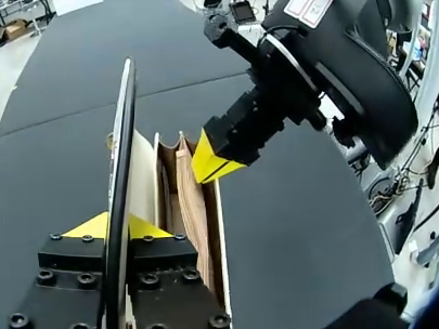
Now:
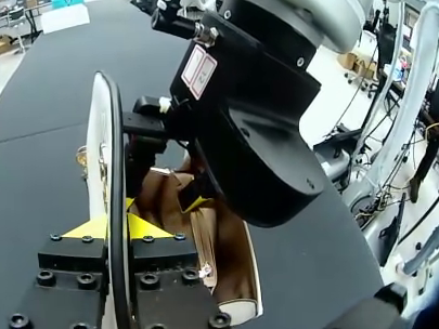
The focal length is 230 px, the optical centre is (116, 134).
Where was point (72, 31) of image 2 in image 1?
[86, 11]
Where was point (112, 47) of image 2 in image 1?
[128, 24]
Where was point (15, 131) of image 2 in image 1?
[35, 117]
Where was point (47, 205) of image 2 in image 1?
[70, 191]
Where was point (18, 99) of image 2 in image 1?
[37, 83]
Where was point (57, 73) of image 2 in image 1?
[75, 54]
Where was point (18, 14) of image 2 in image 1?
out of view
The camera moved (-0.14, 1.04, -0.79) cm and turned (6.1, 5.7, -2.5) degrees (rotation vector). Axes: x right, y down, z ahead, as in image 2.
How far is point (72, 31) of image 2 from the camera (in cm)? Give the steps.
Same point in image 1: (86, 11)
Lens distortion: too large to triangulate
Depth by eye ≈ 122.0 cm
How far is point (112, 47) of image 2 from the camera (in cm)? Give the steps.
Same point in image 1: (128, 24)
Lens distortion: too large to triangulate
Depth by eye ≈ 86.6 cm
